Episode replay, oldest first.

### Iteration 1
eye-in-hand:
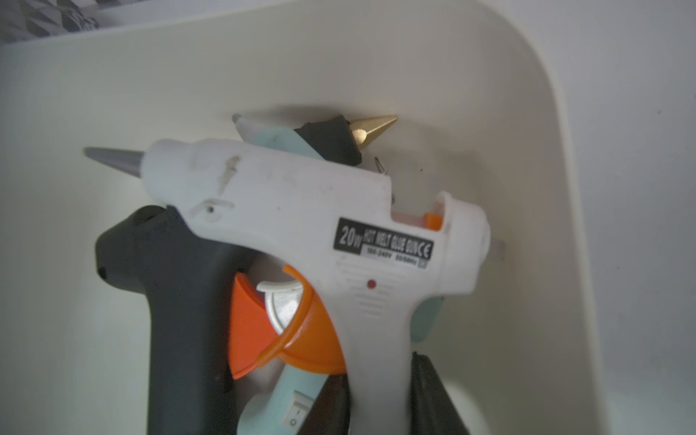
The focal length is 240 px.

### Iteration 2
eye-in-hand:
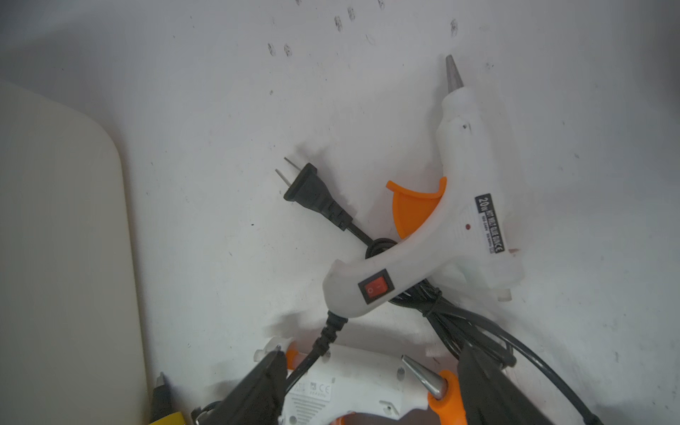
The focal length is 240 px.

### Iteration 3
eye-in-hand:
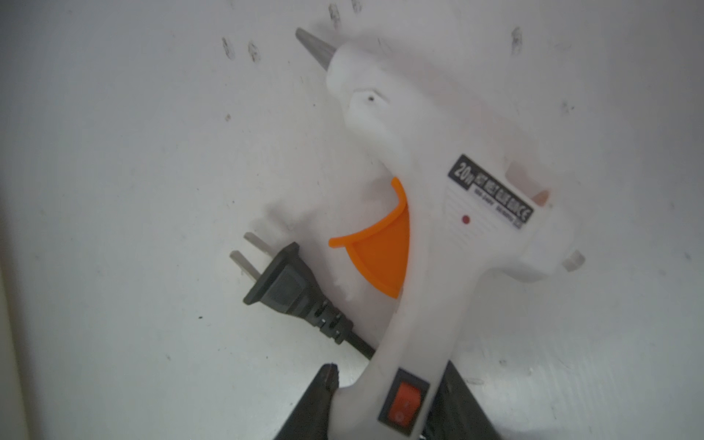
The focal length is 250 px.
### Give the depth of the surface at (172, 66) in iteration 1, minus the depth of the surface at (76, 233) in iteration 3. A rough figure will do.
-1 inch

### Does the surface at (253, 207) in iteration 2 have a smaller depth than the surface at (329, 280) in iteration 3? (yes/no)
no

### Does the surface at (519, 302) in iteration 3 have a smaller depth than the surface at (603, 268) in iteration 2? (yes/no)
yes

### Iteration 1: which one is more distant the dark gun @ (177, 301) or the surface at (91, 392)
the surface at (91, 392)

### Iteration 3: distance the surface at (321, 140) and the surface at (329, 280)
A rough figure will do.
2 inches

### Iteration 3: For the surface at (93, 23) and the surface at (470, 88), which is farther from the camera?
the surface at (93, 23)

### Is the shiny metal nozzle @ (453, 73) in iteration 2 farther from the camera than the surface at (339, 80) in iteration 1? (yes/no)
yes

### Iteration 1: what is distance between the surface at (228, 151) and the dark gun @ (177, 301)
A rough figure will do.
3 inches

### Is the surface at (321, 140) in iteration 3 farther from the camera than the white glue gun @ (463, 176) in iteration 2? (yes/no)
no

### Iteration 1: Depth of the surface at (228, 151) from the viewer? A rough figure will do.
3 inches

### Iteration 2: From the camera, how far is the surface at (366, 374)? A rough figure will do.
5 inches

